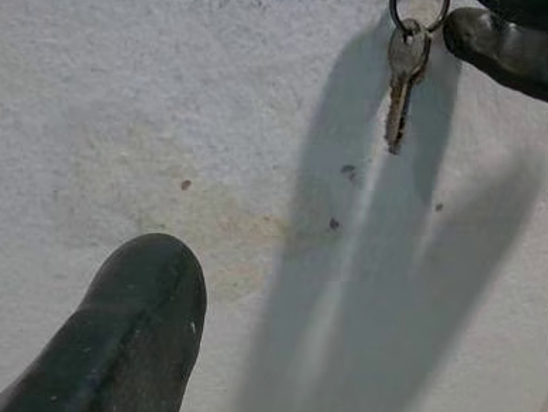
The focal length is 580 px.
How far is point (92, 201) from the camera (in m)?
0.21
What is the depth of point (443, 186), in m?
0.26
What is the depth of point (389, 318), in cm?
29.1
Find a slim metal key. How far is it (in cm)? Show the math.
Location: (412, 41)
Edges: (389, 150), (415, 20)
Size in pixels = sqrt((415 - 389)**2 + (150 - 20)**2) = 133 px
Real size ~ 5.1 cm
Distance from the camera = focal length * real size / size in pixels = 580 * 5.1 / 133 = 22.2 cm
